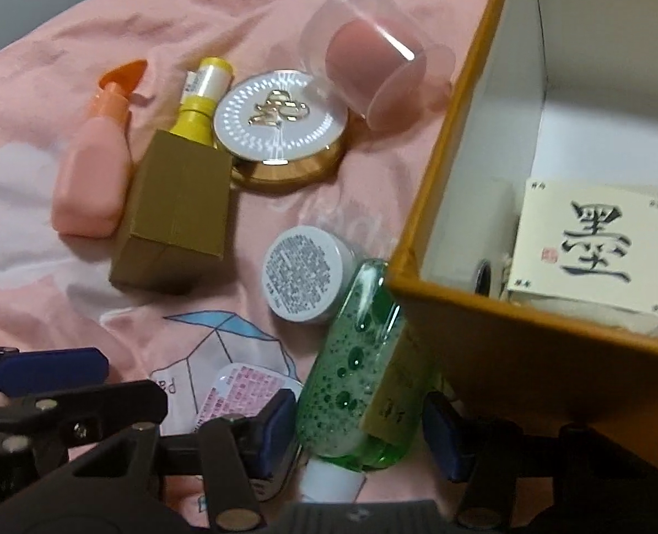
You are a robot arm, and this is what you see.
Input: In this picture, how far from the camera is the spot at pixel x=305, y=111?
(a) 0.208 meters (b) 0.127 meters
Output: (a)
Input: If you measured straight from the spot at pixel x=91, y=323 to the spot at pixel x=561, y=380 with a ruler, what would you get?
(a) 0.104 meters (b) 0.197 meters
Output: (b)
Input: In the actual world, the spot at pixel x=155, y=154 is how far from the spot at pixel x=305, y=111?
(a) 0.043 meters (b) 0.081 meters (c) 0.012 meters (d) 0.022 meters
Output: (b)
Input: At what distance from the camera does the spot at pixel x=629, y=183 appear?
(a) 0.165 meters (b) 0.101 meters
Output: (a)
